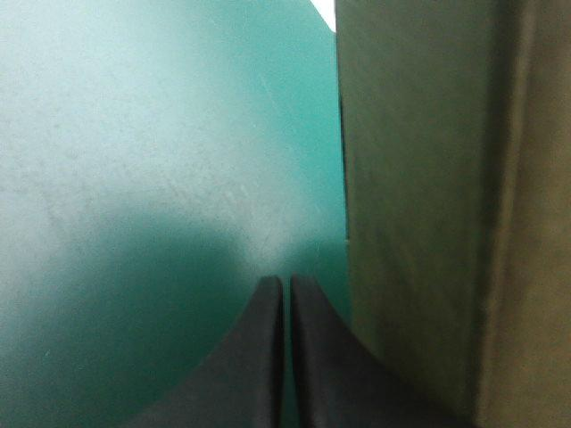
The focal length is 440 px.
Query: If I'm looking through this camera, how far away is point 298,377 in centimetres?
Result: Roughly 10.0 cm.
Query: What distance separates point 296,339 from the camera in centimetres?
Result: Roughly 9.8 cm.
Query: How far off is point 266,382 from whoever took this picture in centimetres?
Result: Roughly 7.1 cm.
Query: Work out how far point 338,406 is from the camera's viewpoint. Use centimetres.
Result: Roughly 6.2 cm.
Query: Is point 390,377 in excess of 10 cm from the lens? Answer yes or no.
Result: No.
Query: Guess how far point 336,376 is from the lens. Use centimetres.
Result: Roughly 7.1 cm.
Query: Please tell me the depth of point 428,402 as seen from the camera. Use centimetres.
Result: Roughly 6.3 cm.
